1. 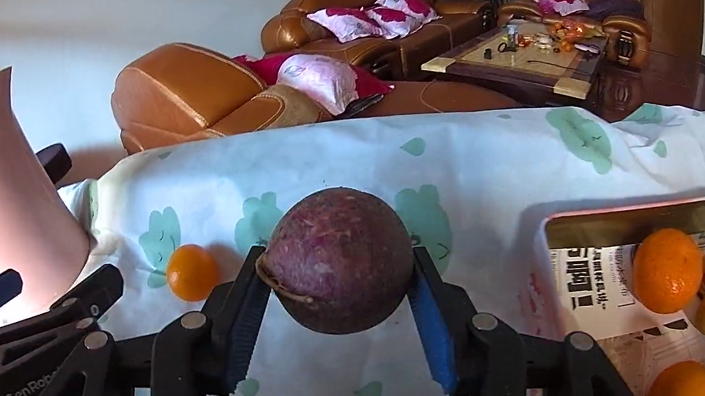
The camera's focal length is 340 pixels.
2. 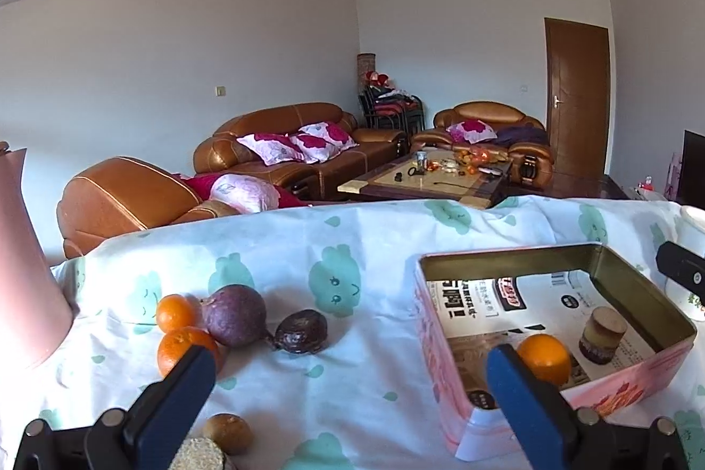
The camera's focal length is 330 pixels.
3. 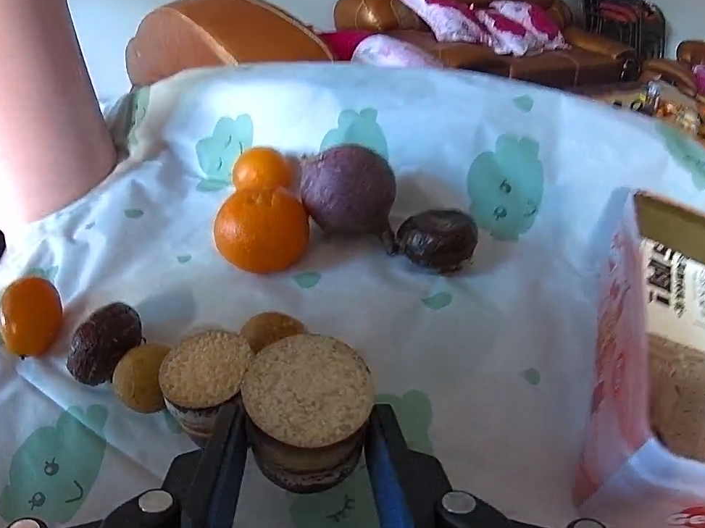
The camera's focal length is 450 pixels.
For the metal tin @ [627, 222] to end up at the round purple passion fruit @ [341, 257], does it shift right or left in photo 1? Left
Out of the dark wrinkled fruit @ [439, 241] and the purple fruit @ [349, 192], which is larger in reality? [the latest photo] The purple fruit
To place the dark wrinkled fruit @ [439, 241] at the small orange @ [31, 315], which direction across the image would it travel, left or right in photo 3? Left
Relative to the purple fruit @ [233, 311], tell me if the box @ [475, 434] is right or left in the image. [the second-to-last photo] Right
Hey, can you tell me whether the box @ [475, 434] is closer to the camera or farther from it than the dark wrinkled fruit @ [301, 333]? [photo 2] Closer
